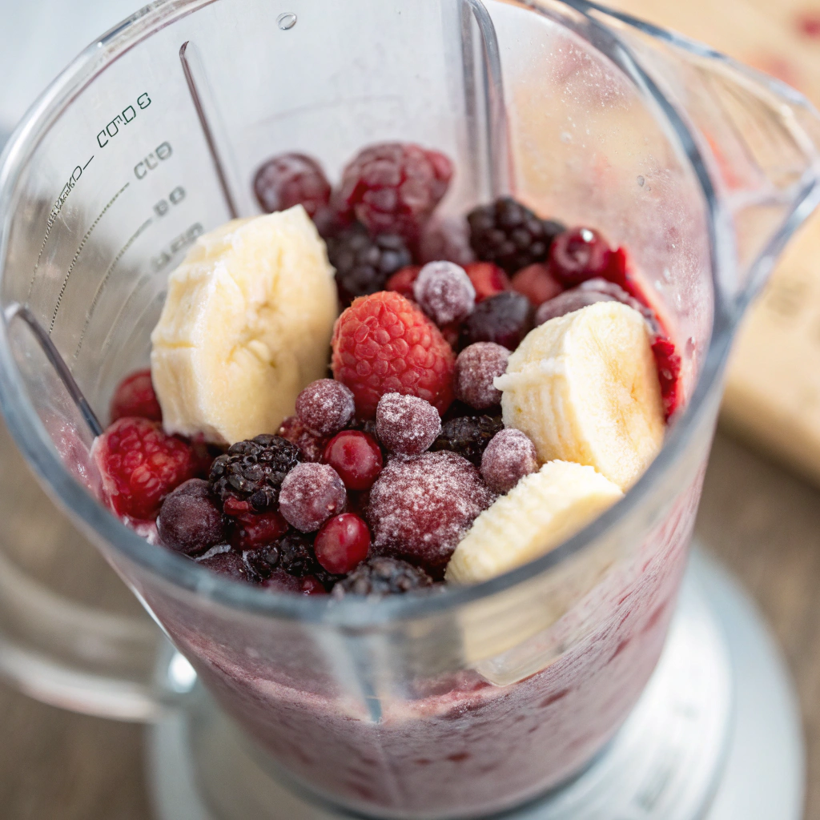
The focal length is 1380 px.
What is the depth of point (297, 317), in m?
0.221
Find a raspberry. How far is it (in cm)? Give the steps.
Position in the image: (390, 353)
Edges: (338, 320), (451, 389)
Span in the image = sqrt((451 - 338)**2 + (389 - 320)**2) = 132 px
Actual span ~ 2.0 cm
Depth = focal length * actual span / span in the image = 1380 * 2.0 / 132 = 20.9 cm
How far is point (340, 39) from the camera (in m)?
0.229
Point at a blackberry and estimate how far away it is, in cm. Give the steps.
Position in the image: (383, 578)
Edges: (336, 584), (428, 575)
Span in the image = sqrt((428 - 336)**2 + (584 - 575)**2) = 92 px
Actual span ~ 1.2 cm
Depth = focal length * actual span / span in the image = 1380 * 1.2 / 92 = 18.0 cm
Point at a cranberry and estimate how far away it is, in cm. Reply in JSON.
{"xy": [354, 458], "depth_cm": 19.8}
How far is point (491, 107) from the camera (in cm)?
23.4
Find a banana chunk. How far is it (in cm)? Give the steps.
Position in the image: (244, 328)
Edges: (195, 435), (300, 205)
Span in the image = sqrt((300 - 195)**2 + (435 - 205)**2) = 253 px
Actual span ~ 3.9 cm
Depth = focal length * actual span / span in the image = 1380 * 3.9 / 253 = 21.3 cm
